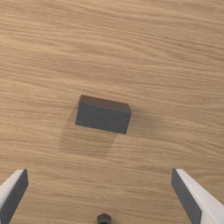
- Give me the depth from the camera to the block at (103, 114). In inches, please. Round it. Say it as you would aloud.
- fifteen inches
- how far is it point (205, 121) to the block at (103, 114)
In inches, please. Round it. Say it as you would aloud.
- eight inches
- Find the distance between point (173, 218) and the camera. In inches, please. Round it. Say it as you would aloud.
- twenty-one inches
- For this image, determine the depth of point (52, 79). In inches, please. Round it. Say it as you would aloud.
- seventeen inches
